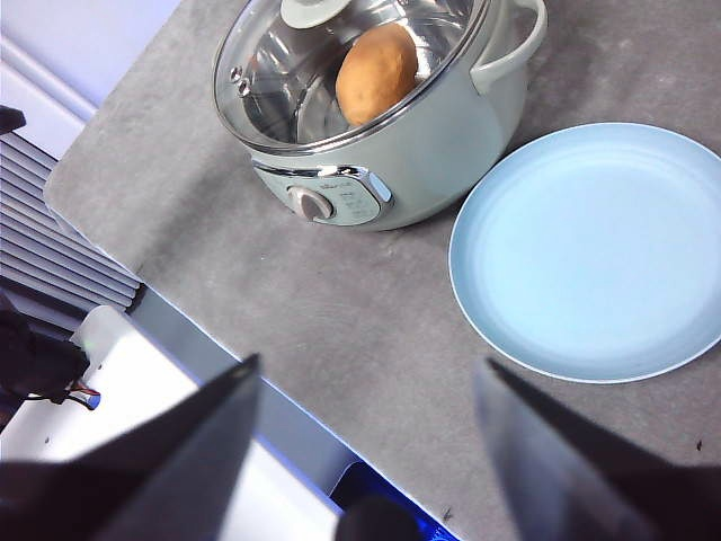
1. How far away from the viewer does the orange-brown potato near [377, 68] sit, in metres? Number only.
0.414
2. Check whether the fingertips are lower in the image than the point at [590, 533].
no
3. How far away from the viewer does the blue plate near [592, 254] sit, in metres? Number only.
0.374
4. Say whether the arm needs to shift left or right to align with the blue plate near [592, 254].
right
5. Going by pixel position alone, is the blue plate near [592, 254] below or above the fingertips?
above
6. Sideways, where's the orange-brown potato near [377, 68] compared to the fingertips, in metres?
right by 0.008
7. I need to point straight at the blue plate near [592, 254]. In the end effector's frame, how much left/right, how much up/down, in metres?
right by 0.164; down by 0.053
